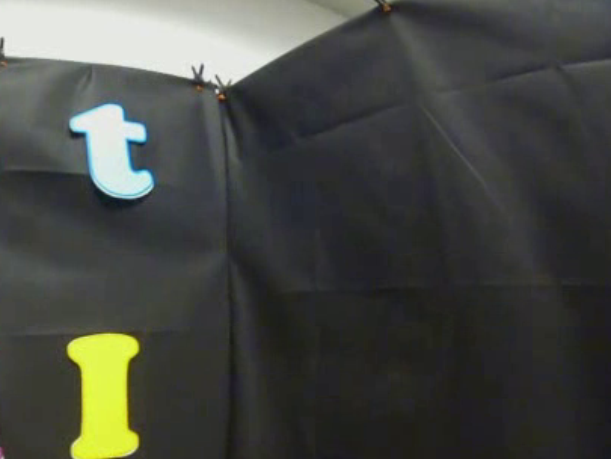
camera to the point at (311,348) distance pls

93.4 cm

Tell me which of the point at (17,385) and the point at (313,233) is more distant from the lens.

The point at (313,233)

Is the point at (486,388) set back farther from the camera than the point at (216,417)? True or false?

False

Is it more than 43 cm from the camera to the point at (361,320)? True or false?

True

In this picture, how far from the camera is the point at (420,423)?

75.7 cm

What's the spatial distance between the point at (311,348) and the point at (420,423)?

27.7 cm

